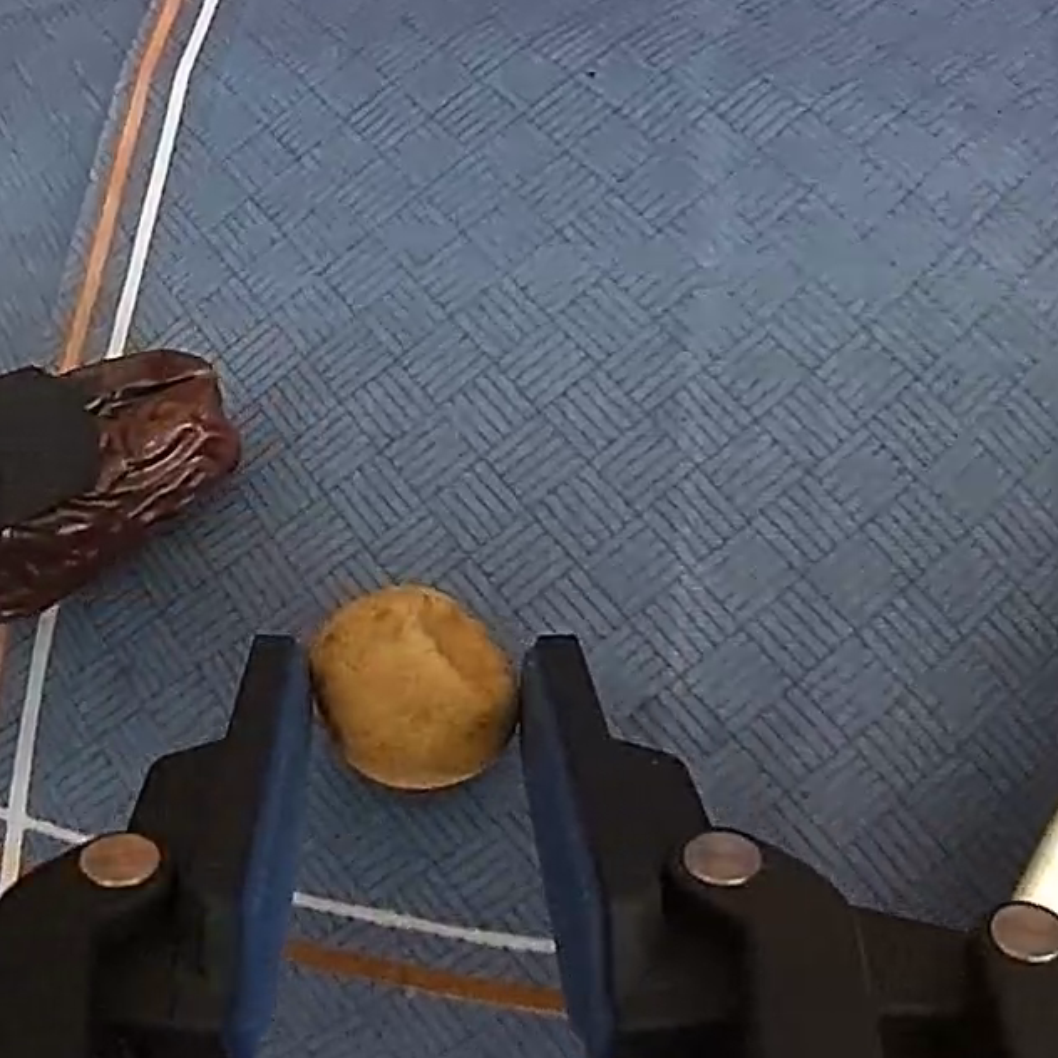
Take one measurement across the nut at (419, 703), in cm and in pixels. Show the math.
Actual size ≈ 2.6 cm
Edge pixels: (395, 586), (438, 791)
Size in pixels = √((438 - 395)² + (791 - 586)²) = 209 px
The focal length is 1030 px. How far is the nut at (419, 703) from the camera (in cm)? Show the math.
Depth = focal length · actual size / size in pixels = 1030 · 2.6 / 209 = 12.8 cm
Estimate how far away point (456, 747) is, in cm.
12.0
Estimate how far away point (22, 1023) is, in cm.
5.8
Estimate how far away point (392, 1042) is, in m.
0.122
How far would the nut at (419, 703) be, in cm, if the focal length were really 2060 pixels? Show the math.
Depth = focal length · actual size / size in pixels = 2060 · 2.6 / 209 = 25.6 cm
